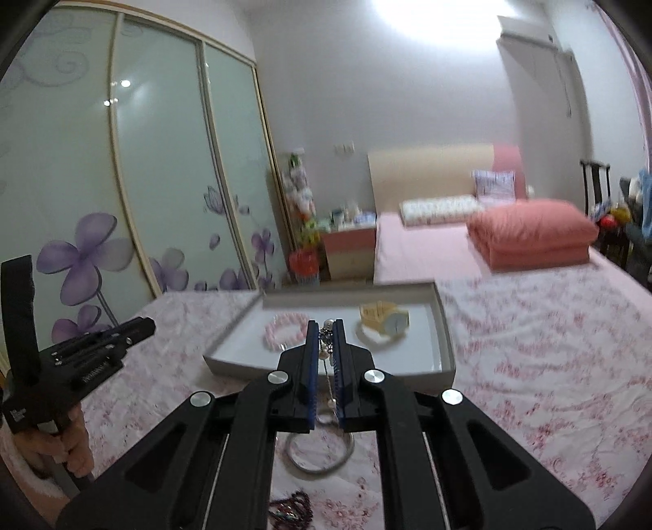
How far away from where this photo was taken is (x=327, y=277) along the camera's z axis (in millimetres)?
2289

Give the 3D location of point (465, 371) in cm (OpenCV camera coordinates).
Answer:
(16.6, 12.7, 24.7)

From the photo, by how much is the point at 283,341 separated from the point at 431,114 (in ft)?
7.44

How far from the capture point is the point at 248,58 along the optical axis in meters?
1.74

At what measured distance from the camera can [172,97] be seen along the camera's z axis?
1038 mm

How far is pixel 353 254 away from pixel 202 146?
1.43 m

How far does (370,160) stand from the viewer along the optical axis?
6.734 feet

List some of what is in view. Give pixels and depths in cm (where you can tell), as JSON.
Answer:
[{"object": "dark bead bracelet", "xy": [291, 512]}, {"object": "pink bead bracelet", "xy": [283, 332]}, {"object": "grey shallow box tray", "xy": [442, 327], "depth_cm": 30.6}, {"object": "yellow-strapped watch", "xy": [384, 318], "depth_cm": 32.5}, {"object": "silver bangle", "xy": [320, 453]}]

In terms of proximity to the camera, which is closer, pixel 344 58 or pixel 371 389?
pixel 371 389

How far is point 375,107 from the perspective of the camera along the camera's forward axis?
189.4 cm

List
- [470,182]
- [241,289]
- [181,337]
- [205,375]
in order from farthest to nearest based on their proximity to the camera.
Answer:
1. [470,182]
2. [241,289]
3. [181,337]
4. [205,375]

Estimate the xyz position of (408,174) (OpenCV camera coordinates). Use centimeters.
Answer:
(71.8, -78.3, 200.5)

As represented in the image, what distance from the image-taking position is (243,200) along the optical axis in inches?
69.70

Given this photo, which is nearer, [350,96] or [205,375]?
[205,375]

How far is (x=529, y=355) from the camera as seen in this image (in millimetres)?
226

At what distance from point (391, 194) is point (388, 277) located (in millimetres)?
1177

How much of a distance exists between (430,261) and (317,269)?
1.14 metres

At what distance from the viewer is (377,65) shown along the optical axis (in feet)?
5.62
